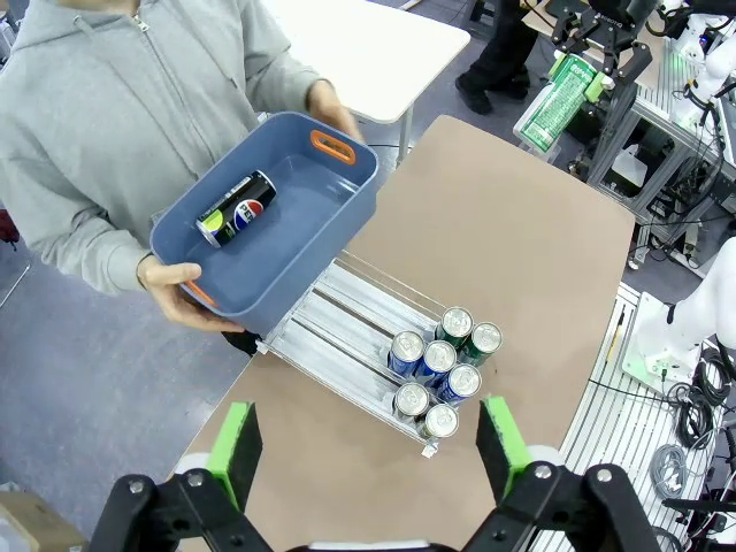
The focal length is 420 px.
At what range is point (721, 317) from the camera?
0.601m

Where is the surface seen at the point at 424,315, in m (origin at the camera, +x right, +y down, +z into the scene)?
(0.108, 0.072, 0.800)

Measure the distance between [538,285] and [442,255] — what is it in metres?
0.220

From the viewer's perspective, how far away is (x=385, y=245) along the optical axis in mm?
872

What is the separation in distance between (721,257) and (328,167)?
815 mm

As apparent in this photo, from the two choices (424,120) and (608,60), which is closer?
(608,60)

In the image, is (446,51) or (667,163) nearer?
(446,51)

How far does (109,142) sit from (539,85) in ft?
8.970

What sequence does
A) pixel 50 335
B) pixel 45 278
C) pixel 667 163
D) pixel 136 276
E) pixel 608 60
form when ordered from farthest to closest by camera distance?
pixel 45 278
pixel 50 335
pixel 667 163
pixel 136 276
pixel 608 60

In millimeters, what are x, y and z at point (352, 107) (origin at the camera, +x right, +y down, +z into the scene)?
(-46, -465, 1062)

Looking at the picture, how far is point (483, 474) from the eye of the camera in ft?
2.220

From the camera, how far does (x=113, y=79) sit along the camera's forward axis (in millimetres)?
420

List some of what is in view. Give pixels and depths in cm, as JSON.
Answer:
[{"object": "dispenser", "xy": [345, 335], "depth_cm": 78.1}, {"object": "bin", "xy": [311, 265], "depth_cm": 51.5}]

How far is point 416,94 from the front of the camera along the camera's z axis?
42.95 inches

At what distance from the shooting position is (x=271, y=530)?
628mm

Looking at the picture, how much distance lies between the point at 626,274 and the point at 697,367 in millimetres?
1068

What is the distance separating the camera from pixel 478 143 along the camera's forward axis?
1.007 m

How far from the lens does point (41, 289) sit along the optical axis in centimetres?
175.9
